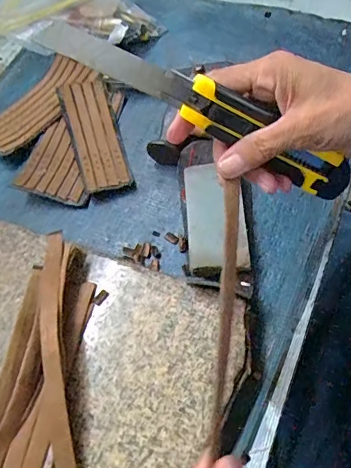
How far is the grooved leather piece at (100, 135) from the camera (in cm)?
45.5
